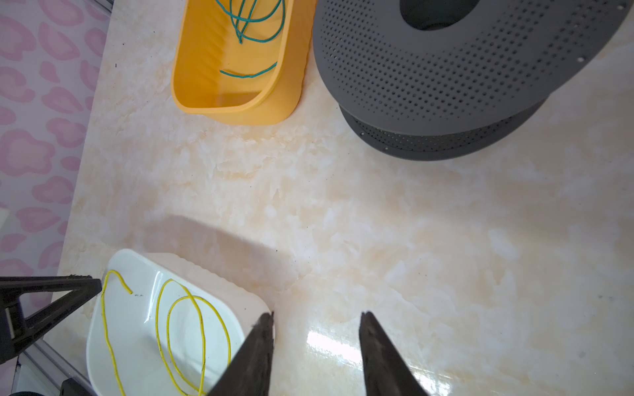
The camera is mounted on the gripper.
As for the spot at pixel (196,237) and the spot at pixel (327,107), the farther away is the spot at pixel (196,237).
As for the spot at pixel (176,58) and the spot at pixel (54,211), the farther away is the spot at pixel (54,211).
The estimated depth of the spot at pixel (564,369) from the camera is 0.160 meters.
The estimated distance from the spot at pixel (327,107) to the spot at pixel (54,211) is 0.681 meters.
